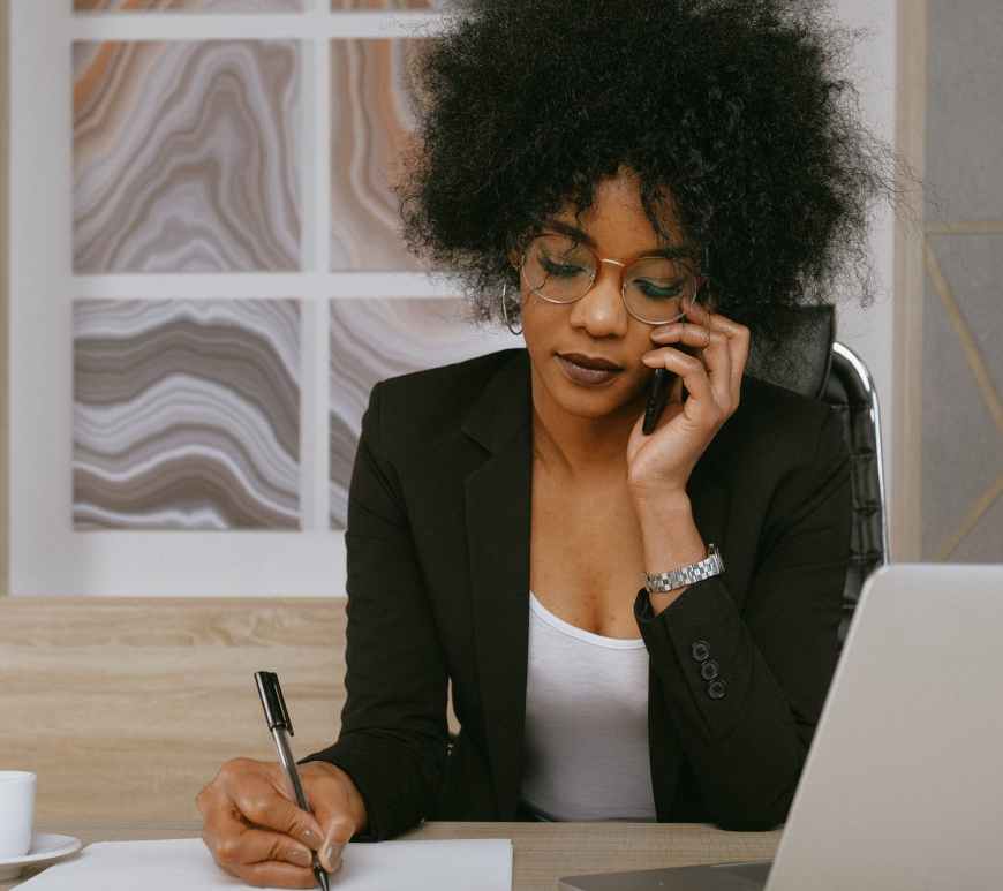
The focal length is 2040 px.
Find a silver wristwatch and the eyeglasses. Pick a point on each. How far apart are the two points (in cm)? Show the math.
Silver wristwatch: pixel (686, 573), depth: about 143.6 cm
Eyeglasses: pixel (638, 277), depth: about 146.1 cm
Gap across the image: about 21.3 cm
Depth gap = 146.1 - 143.6 = 2.5 cm
Distance = sqrt(gap across the image^2 + depth gap^2) = sqrt(21.3^2 + 2.5^2) = 21.4 cm
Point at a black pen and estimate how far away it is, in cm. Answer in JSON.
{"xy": [283, 745], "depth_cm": 120.0}
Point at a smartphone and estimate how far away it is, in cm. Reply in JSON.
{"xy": [663, 389], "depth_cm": 152.5}
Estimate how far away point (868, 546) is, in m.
1.819
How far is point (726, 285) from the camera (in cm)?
153.4
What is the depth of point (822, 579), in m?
1.533
